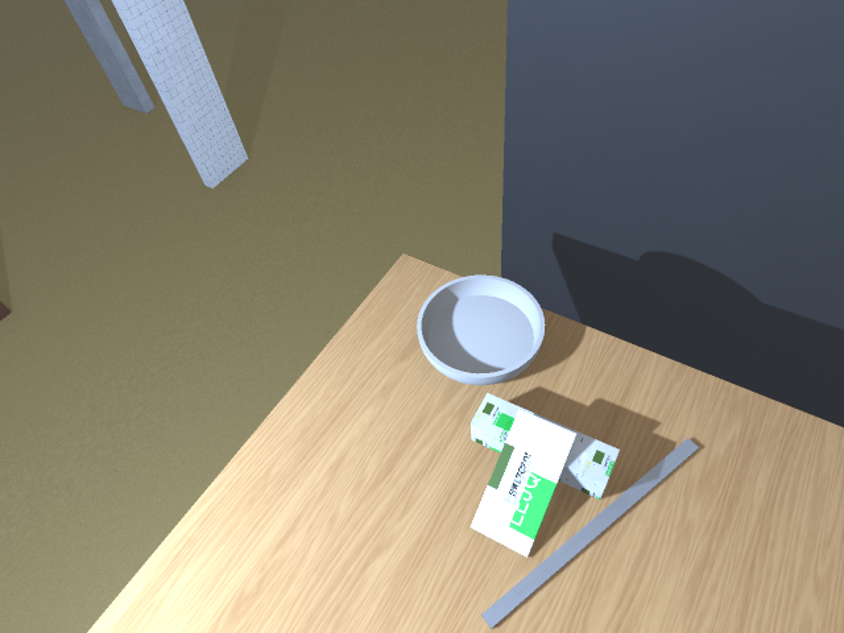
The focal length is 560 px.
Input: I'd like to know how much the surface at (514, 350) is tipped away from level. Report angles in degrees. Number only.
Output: 0
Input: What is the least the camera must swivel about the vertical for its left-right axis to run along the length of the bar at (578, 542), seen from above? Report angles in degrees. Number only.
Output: 36
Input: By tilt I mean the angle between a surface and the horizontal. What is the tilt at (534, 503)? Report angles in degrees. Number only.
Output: 26
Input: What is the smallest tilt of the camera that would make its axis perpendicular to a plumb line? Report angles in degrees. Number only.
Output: 52
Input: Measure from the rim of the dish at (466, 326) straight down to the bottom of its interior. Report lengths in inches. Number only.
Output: 1.0
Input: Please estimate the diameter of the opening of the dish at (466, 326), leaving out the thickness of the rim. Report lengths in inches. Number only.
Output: 5.0
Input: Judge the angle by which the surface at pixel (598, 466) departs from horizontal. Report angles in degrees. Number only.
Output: 0
